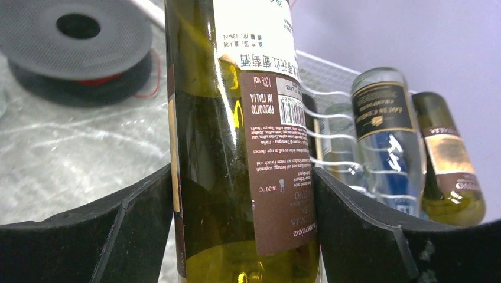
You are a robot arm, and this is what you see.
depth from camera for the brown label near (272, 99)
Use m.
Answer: The brown label near (272, 99) appears at a camera distance of 0.113 m.
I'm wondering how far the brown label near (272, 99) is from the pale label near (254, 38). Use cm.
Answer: Going straight from the pale label near (254, 38) to the brown label near (272, 99) covers 3.0 cm.
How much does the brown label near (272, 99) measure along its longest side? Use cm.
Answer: In the real world, the longest dimension of the brown label near (272, 99) is about 7.5 cm.
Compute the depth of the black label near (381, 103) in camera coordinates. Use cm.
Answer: The camera is separated from the black label near (381, 103) by 35.4 cm.
